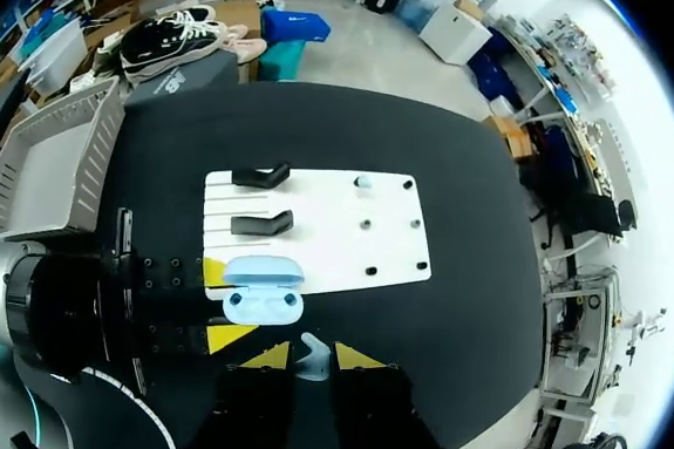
Is the open case small enough across to fit a 20 mm opening?
=> No.
Compute the depth of the open case in camera coordinates. I need it in millimeters. Answer in a sentence.
=> The open case appears at a camera distance of 147 mm.
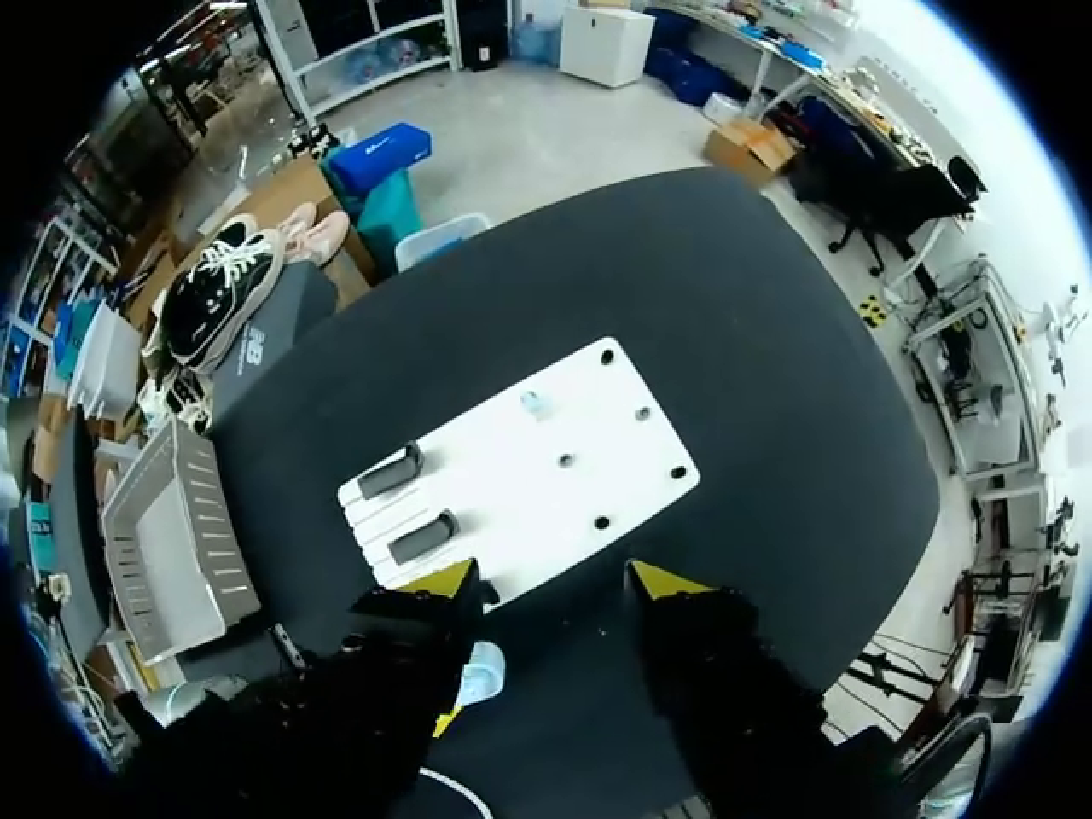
Is the board small enough across to fit a 350 mm opening?
=> Yes.
Compute the depth of the case in camera coordinates. I need it in millimeters. Answer in a sentence.
=> The case appears at a camera distance of 144 mm.
